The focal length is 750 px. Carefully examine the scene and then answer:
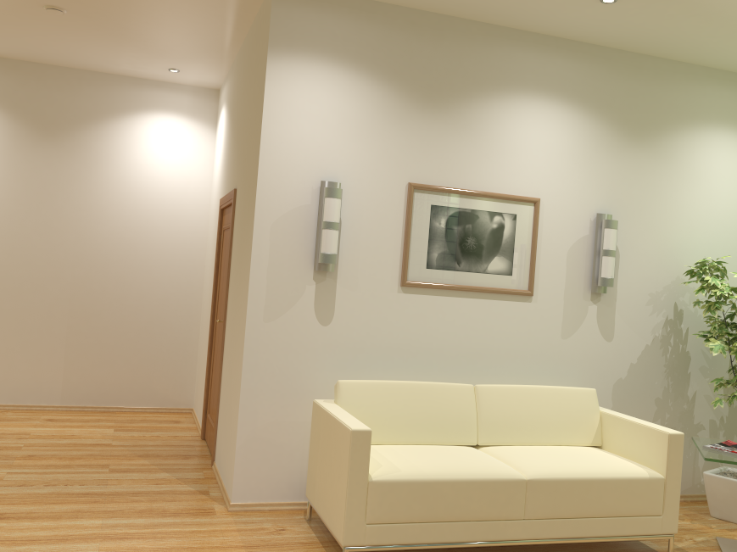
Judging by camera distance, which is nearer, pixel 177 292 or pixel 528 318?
pixel 528 318

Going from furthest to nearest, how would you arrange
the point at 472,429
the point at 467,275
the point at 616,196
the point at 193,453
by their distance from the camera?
the point at 193,453, the point at 616,196, the point at 467,275, the point at 472,429

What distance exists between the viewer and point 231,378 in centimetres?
516

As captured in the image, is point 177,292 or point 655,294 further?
point 177,292

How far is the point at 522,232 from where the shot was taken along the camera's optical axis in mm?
5295

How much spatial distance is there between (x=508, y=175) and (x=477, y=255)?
0.61 m

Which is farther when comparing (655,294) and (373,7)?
(655,294)

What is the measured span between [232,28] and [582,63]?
264 cm

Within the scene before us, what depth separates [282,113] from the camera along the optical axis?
4781mm

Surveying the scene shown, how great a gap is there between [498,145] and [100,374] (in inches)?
182

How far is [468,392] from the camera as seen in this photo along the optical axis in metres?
4.84

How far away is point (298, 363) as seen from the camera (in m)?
4.84

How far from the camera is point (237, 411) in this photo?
481 cm

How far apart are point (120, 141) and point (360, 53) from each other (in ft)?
11.7

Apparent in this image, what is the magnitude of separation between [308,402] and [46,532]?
1.65 m

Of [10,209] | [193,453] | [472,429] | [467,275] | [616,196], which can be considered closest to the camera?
[472,429]

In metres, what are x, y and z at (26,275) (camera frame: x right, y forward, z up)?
(-3.29, 7.31, 0.01)

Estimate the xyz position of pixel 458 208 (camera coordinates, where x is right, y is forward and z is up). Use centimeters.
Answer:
(62, 515, 47)

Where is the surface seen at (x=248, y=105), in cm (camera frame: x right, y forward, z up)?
(-88, 548, 124)

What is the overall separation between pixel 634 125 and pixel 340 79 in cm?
227

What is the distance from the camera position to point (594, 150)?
17.9 feet

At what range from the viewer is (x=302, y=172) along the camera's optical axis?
483 centimetres

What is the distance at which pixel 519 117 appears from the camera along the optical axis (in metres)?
5.28
